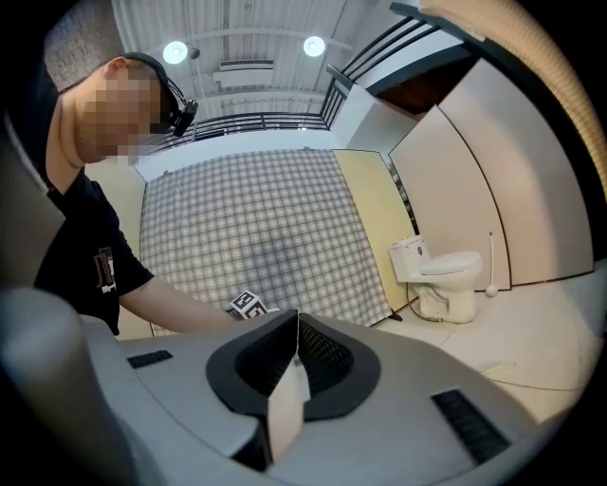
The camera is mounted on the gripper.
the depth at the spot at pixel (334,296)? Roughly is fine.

Somewhere near 1.02 m.

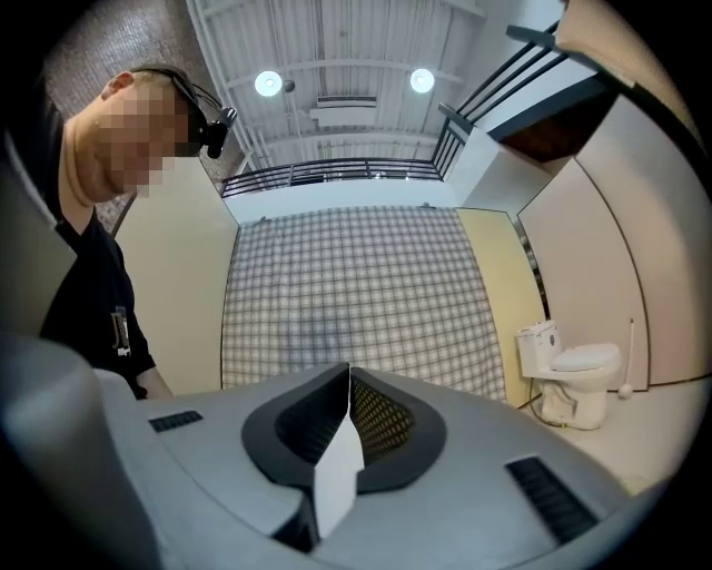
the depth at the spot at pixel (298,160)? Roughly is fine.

Somewhere near 3.59 m.

